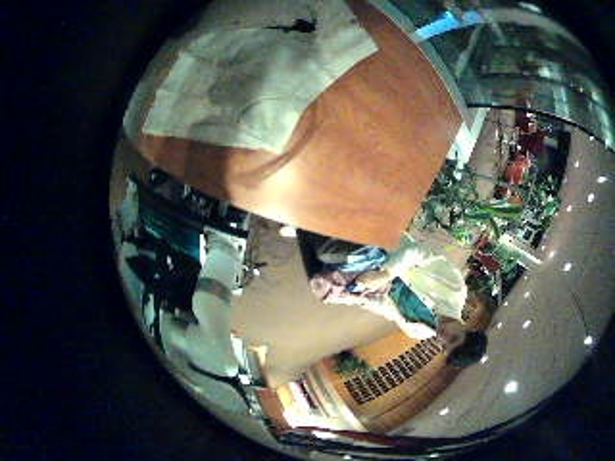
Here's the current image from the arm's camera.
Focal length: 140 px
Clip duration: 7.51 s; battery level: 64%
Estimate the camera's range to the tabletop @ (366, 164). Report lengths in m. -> The tabletop @ (366, 164) sits about 0.348 metres away.
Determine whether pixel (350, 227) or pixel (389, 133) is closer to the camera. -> Pixel (389, 133), by the look of it.
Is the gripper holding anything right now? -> I can't see the gripper clearly in this photo, so I can't tell whether it's holding anything.
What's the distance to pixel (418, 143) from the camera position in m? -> It's roughly 0.401 metres from the lens.
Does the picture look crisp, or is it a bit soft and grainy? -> A bit soft and grainy
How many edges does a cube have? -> A cube has twelve edges.
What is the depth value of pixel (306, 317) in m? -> Pixel (306, 317) sits about 1.532 metres away.
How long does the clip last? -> 7.51 s
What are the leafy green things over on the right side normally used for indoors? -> They are plants, normally used to decorate a room.
